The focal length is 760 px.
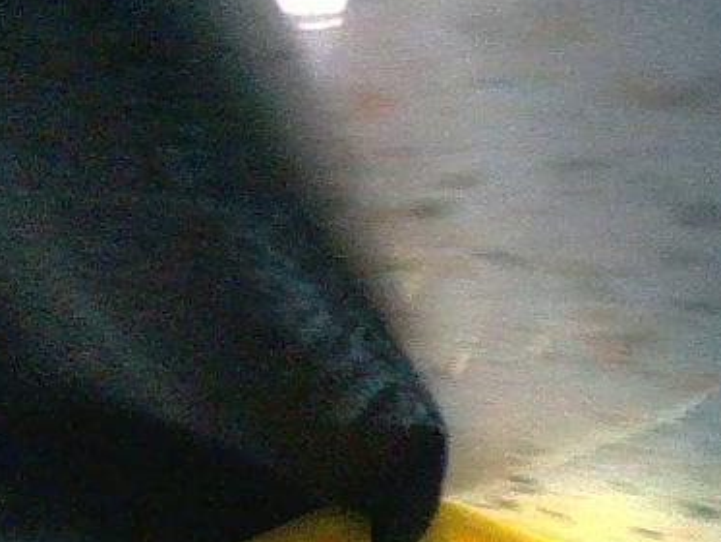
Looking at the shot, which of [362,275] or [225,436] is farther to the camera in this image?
[225,436]

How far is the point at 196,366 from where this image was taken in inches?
2.92

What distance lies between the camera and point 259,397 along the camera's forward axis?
0.247 ft

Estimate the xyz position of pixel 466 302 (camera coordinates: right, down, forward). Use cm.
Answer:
(0.8, 0.2, 5.8)

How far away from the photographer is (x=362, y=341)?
0.065 metres

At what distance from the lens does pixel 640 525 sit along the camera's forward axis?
0.079 meters

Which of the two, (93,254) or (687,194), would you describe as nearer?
(687,194)

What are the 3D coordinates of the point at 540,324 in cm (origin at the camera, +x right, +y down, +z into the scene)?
(1.4, 0.4, 5.8)

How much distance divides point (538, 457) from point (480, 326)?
2.1cm

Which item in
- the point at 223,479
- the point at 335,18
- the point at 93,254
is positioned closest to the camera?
the point at 335,18

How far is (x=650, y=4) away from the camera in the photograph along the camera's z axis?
0.118ft

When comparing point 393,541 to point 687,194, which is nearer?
point 687,194

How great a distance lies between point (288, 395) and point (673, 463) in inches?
1.42

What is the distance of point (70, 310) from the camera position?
7.3 centimetres

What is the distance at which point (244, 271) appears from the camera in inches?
2.42

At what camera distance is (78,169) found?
0.188 ft

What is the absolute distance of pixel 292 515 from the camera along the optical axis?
0.296 feet

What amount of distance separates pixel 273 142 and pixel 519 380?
0.030 m

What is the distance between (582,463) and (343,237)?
0.115ft

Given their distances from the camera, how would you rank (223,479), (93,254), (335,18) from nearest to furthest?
1. (335,18)
2. (93,254)
3. (223,479)

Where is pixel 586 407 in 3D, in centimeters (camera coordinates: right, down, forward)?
(1.9, 1.2, 6.5)

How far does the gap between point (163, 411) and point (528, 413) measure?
0.039 meters
